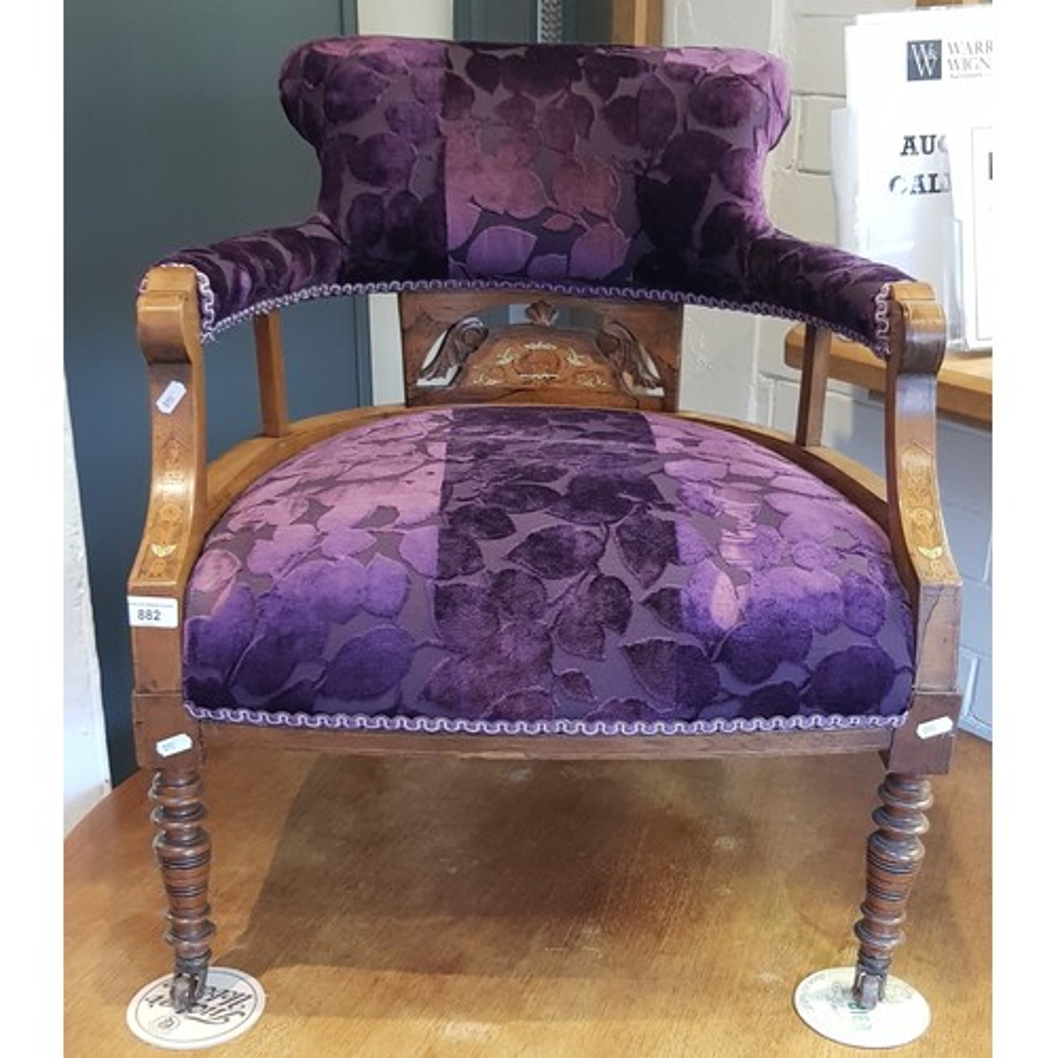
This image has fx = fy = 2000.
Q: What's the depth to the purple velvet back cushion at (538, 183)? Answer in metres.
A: Looking through the camera, the purple velvet back cushion at (538, 183) is about 1.559 metres away.
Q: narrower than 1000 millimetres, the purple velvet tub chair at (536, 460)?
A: Yes.
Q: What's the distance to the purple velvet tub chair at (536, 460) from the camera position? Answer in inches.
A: From the lens, the purple velvet tub chair at (536, 460) is about 54.4 inches away.
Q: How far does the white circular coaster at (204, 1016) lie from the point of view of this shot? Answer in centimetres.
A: In camera coordinates, the white circular coaster at (204, 1016) has a depth of 137.5 centimetres.
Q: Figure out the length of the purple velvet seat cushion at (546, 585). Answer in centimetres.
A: The overall length of the purple velvet seat cushion at (546, 585) works out to 44.7 centimetres.
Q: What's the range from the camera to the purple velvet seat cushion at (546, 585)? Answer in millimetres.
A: The camera is separated from the purple velvet seat cushion at (546, 585) by 1251 millimetres.
